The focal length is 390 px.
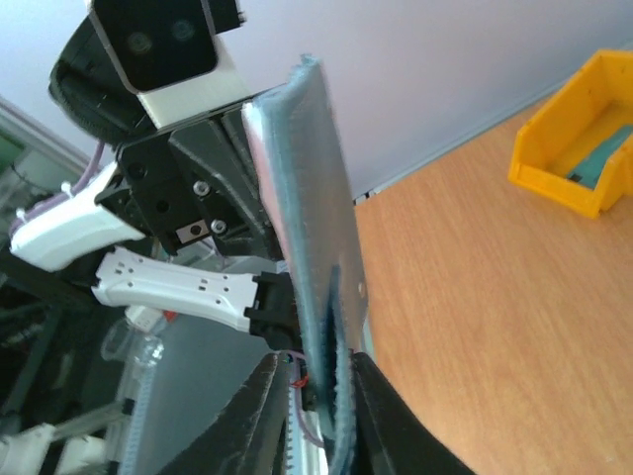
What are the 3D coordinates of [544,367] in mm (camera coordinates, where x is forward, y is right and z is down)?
(393, 236, 136)

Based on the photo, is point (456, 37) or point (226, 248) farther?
point (456, 37)

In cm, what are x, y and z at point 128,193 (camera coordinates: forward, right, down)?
(30.2, -14.5, -3.2)

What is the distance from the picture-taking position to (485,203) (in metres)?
0.545

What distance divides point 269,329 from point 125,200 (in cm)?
24.2

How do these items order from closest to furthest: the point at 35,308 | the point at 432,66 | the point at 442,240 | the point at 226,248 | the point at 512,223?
the point at 226,248 < the point at 512,223 < the point at 442,240 < the point at 432,66 < the point at 35,308

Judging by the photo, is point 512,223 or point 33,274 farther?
point 512,223

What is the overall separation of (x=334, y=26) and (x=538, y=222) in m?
0.385

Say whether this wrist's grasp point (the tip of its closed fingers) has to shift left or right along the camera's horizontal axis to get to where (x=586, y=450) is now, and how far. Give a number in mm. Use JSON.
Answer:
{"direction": "right", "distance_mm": 240}

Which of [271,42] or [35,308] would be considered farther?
[35,308]

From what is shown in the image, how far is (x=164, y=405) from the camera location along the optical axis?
731 mm

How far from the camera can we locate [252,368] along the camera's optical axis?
25.34 inches

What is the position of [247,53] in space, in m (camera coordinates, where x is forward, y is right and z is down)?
(0.578, -0.098, -0.270)

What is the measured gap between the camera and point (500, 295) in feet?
1.515

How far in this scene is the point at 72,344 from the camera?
10.011 ft

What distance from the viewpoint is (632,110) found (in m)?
0.481

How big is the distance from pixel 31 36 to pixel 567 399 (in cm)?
79.0

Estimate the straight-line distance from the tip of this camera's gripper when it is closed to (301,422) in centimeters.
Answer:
47.8

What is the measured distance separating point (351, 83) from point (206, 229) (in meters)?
0.488

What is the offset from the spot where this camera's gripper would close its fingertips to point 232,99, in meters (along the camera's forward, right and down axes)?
(0.093, -0.040, -0.099)

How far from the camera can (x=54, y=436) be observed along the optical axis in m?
0.866

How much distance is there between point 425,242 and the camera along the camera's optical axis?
57.1cm

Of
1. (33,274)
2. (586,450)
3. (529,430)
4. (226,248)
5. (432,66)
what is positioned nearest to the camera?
(226,248)

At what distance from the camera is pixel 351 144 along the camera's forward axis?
704mm

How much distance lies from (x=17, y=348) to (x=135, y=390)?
2896 mm

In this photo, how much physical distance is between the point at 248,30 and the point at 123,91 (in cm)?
38.6

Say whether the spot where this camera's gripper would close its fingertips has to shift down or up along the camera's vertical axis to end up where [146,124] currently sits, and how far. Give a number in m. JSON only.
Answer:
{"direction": "up", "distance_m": 0.103}
